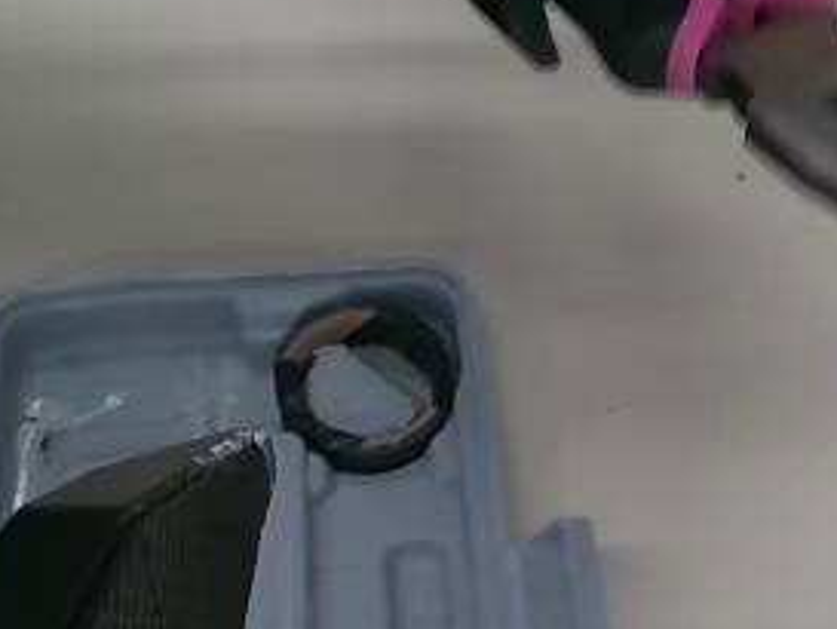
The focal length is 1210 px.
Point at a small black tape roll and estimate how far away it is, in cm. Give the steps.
Position in the image: (357, 326)
Endpoints: (310, 449), (420, 317)
Span in pixels = sqrt((420 - 310)^2 + (449 - 317)^2) = 172 px
Physical span ≈ 4.3 cm
Distance = focal length * physical span / span in pixels = 1210 * 4.3 / 172 = 30.2 cm
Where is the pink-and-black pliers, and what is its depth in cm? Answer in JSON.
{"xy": [746, 35], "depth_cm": 21.3}
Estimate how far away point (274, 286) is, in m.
0.30
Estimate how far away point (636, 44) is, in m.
0.22
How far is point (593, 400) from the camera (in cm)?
30.7
